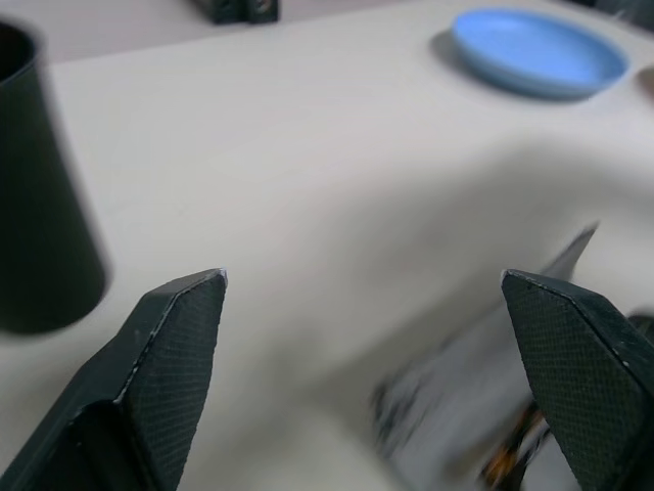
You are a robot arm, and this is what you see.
viewer distance to the spot at pixel (600, 421) (centimeters) = 6.5
sensor-to-spot at pixel (185, 315) distance (centimeters) = 7.6
more distant of the spot at pixel (604, 310) / the spot at pixel (461, 79) = spot at pixel (461, 79)
depth reading for the spot at pixel (574, 338) (centimeters) = 7.3
distance from camera to the spot at pixel (94, 257) (centimeters) = 20.3
distance from the spot at pixel (94, 257) to the spot at pixel (600, 421) (centimeters) = 21.5
Euclidean the spot at pixel (574, 338)–the spot at pixel (165, 363) (centimeters) = 7.2
the spot at pixel (185, 315) distance from the spot at pixel (461, 79) (centimeters) = 42.7
